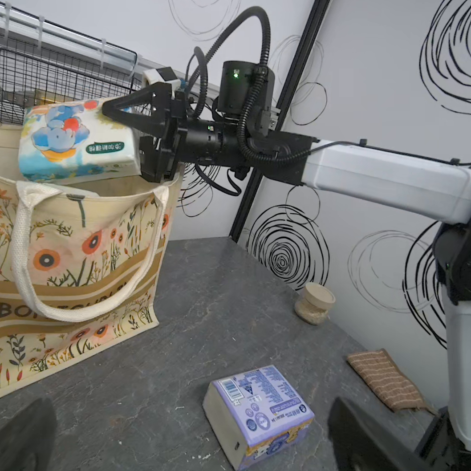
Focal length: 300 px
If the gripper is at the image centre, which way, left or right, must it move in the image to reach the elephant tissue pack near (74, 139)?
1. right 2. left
2.
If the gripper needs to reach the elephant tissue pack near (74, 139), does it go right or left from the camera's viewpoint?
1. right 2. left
2.
